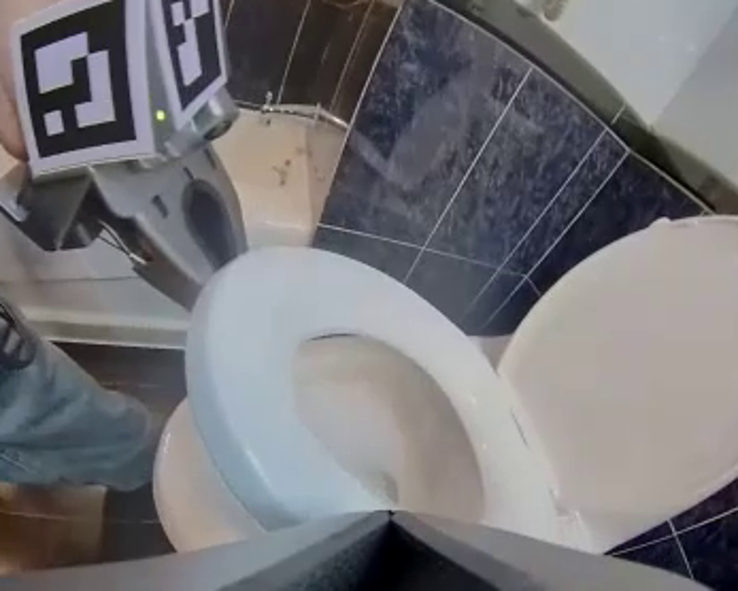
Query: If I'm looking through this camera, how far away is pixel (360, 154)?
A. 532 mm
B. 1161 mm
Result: A.
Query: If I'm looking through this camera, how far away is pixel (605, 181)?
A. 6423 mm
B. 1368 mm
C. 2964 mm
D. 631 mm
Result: D.
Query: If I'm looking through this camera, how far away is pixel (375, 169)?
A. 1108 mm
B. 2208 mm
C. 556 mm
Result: C.
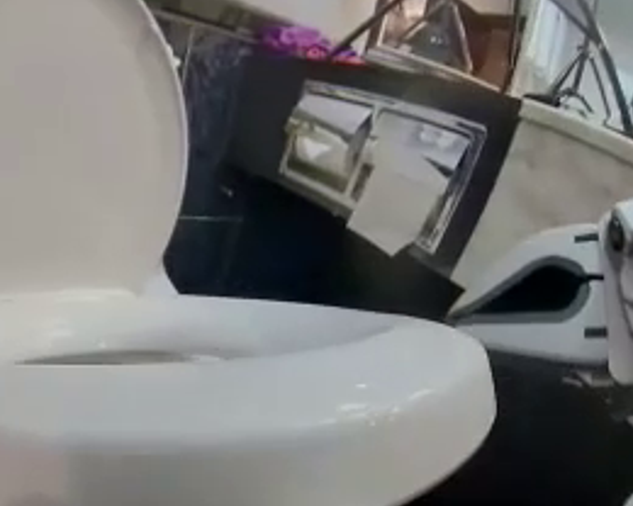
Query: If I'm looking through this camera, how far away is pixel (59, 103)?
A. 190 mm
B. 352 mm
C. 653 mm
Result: B.
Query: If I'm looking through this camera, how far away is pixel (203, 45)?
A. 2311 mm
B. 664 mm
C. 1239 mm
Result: B.
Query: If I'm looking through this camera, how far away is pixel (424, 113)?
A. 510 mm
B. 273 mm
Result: A.
